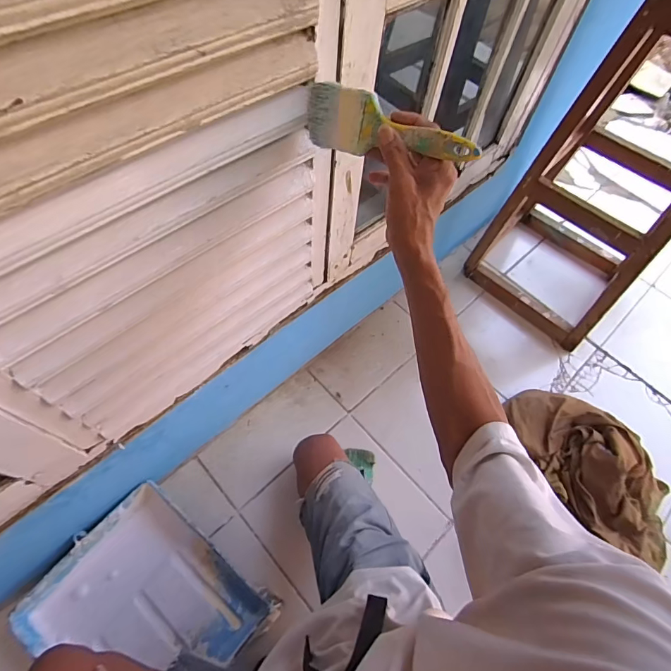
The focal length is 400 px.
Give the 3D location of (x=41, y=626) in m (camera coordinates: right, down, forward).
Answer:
(-0.514, 0.511, 0.700)

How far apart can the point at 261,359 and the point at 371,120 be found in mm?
650

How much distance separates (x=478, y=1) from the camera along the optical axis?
2.645ft

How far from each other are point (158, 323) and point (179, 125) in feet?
0.82

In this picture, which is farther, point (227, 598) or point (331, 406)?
point (331, 406)

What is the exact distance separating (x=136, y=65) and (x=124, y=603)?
33.72 inches

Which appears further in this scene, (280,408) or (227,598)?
(280,408)

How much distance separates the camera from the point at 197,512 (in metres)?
0.83

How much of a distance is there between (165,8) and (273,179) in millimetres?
202

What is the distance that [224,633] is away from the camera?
0.71 metres

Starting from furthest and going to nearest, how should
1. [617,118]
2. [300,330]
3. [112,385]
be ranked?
[617,118] > [300,330] > [112,385]

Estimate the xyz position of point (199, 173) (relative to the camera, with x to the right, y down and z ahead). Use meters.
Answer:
(-0.138, -0.164, 0.404)

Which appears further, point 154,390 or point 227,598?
point 227,598

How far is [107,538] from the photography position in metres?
0.77

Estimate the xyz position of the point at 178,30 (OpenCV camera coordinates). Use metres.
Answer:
(-0.122, -0.237, 0.311)

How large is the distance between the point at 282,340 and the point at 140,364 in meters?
0.46

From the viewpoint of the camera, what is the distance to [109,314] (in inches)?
17.69

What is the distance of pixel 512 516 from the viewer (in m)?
0.31

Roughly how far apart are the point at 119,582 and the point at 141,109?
2.666 ft

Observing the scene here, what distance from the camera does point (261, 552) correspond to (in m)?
0.81

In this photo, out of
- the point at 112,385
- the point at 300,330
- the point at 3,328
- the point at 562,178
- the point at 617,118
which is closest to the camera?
the point at 3,328

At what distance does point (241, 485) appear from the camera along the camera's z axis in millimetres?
869

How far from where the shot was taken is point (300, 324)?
101.6 cm
